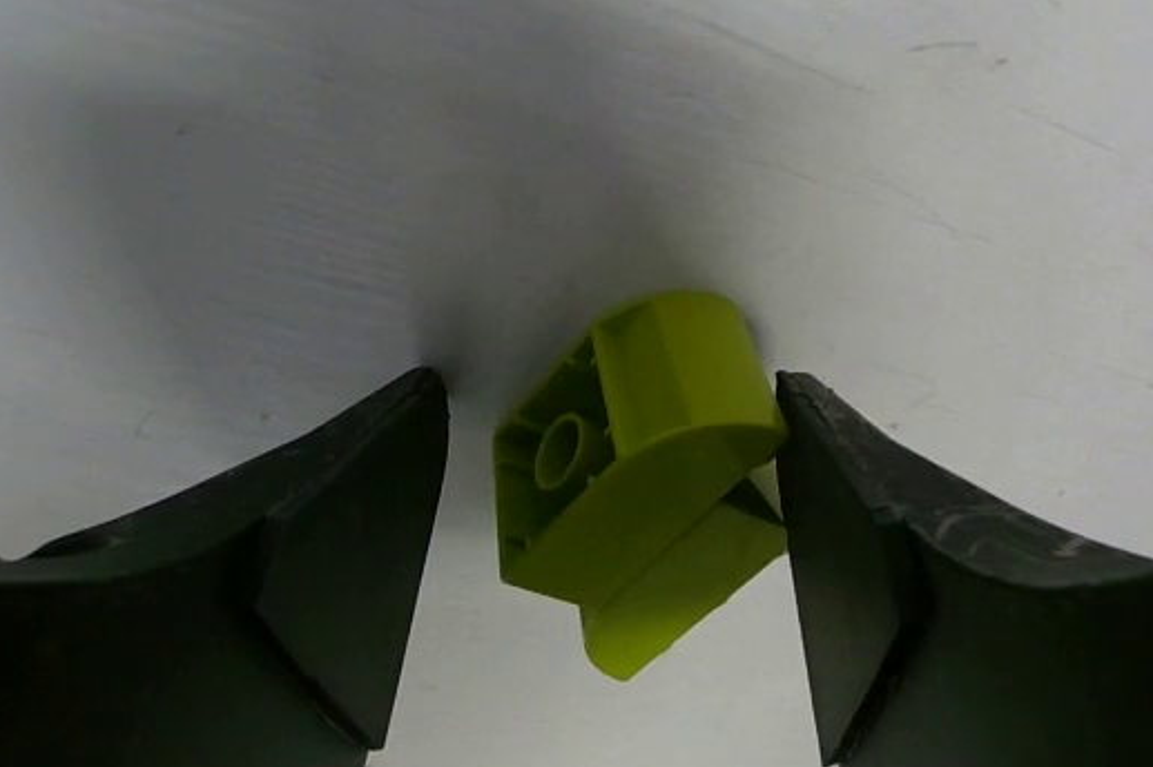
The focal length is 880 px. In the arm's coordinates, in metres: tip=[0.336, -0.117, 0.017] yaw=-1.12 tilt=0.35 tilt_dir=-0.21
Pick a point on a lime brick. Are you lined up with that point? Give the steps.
Lime brick: pixel (634, 449)
Going straight down, the gripper lands at: (607, 390)
Gap right in the image ~ -0.001 m
Gap up in the image ~ 0.012 m (as if seen from straight overhead; perspective puts the point's pixel below the landing spot)
Image right, in the arm's axes = (cos(yaw), sin(yaw)) = (cos(-1.12), sin(-1.12)) = (0.436, -0.900)
Image up, in the arm's axes = (-sin(yaw), cos(yaw)) = (0.900, 0.436)
Move = gap right * image right + gap up * image up = -0.001 * (0.436, -0.900) + 0.012 * (0.900, 0.436) = (0.010, 0.006) m
Goal = tip + move = (0.336, -0.117) + (0.010, 0.006) = (0.346, -0.111) m
Length of the move = sqrt(0.010**2 + 0.006**2) = 0.012 m
Lined up (within 0.02 m)? 0.012 < 0.02, so yes
